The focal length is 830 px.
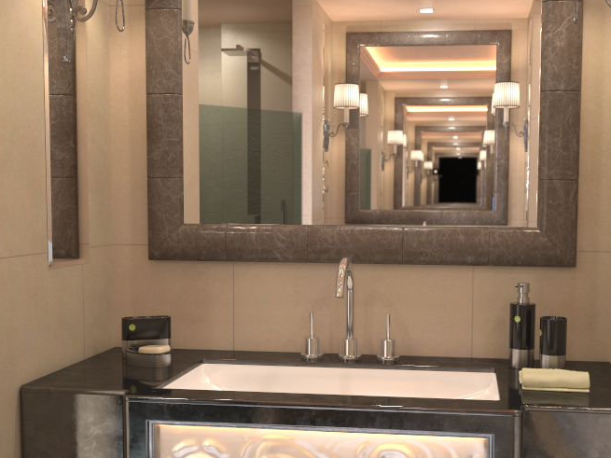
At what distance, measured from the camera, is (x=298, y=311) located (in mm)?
2216

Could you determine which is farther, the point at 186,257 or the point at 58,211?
the point at 186,257

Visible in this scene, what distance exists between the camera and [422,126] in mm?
2115

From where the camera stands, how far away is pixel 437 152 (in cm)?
211

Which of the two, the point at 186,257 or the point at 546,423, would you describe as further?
the point at 186,257

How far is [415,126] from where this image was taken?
6.95 ft

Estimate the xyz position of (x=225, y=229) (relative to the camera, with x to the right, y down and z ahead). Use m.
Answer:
(-0.21, 0.00, 2.21)

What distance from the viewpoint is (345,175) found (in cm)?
216

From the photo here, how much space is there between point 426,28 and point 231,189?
2.15 ft

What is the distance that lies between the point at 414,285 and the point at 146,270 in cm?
73

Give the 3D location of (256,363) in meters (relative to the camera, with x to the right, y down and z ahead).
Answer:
(-0.12, 0.34, 2.10)

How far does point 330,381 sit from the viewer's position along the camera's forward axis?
2064mm

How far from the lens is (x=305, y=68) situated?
2.17 m

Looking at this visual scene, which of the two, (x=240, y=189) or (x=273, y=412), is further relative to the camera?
(x=240, y=189)

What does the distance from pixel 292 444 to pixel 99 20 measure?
1.23 metres

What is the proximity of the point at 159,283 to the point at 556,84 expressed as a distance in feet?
3.83

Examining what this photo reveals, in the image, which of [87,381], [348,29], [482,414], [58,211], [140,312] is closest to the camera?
[482,414]

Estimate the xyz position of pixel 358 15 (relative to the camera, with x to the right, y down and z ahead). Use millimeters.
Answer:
(137, -546, 2138)

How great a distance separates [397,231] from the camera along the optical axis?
212 centimetres

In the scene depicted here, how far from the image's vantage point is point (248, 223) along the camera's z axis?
2.21 m

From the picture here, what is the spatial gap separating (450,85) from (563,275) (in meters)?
0.57

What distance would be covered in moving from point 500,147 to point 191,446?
1044 mm

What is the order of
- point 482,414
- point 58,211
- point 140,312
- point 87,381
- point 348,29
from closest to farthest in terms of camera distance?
point 482,414
point 87,381
point 58,211
point 348,29
point 140,312
